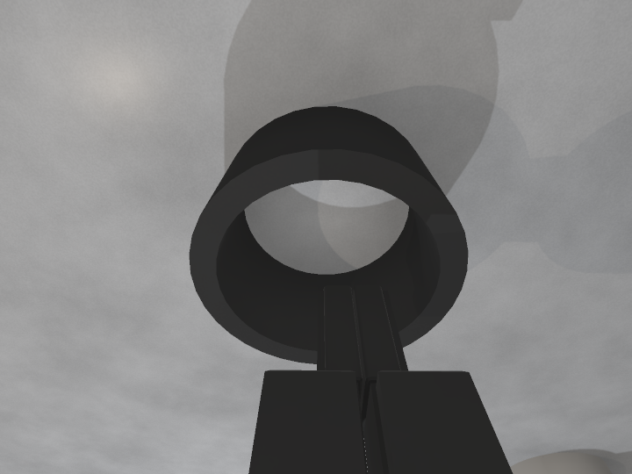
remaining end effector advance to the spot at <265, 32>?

58 millimetres

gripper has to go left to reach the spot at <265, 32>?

Yes

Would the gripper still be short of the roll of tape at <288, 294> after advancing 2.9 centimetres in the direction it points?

Yes

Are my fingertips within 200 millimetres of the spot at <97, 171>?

Yes

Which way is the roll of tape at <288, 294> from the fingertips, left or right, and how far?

24 millimetres to the left

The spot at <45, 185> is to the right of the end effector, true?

No

